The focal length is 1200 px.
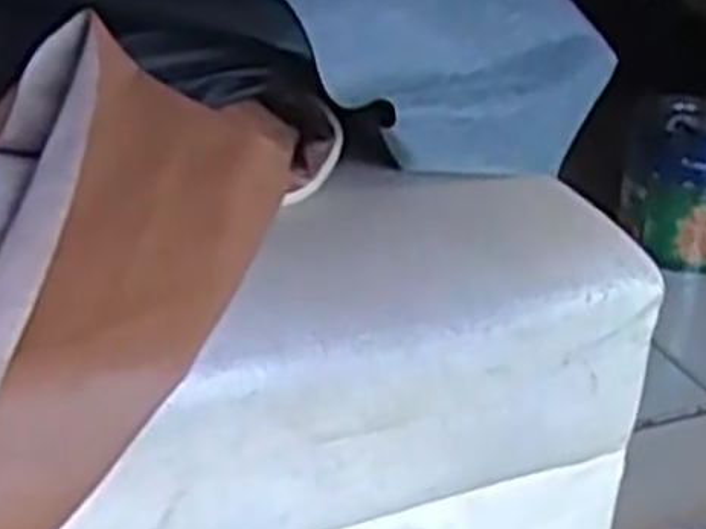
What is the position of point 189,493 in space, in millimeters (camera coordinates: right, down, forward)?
(-74, 104, 560)

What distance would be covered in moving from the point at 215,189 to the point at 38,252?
0.111 m

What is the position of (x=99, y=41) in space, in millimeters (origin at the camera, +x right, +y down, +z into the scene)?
(-135, -119, 648)

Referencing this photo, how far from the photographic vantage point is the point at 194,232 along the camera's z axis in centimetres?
60.3

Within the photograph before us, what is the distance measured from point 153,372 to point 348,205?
18.4 centimetres

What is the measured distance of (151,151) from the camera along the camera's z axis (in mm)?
640

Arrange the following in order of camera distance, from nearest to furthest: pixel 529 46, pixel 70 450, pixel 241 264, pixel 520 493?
pixel 70 450 < pixel 241 264 < pixel 520 493 < pixel 529 46

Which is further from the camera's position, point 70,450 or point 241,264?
point 241,264

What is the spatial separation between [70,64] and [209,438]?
23.2 centimetres

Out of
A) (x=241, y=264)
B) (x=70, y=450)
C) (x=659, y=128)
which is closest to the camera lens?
(x=70, y=450)

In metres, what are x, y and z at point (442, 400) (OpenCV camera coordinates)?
(0.046, 0.069, 0.611)

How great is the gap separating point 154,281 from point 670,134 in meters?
0.875

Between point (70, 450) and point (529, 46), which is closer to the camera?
point (70, 450)

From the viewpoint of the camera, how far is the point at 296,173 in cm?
70.4

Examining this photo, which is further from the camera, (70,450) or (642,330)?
(642,330)

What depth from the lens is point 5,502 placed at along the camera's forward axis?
52.7 cm

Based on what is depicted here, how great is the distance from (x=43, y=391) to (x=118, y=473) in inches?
1.91

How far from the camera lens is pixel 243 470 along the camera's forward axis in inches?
22.34

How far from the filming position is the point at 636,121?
54.34 inches

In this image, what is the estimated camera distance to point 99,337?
1.806 feet

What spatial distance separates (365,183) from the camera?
2.337ft

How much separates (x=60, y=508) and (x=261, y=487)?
94 mm

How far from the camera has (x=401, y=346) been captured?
608 millimetres
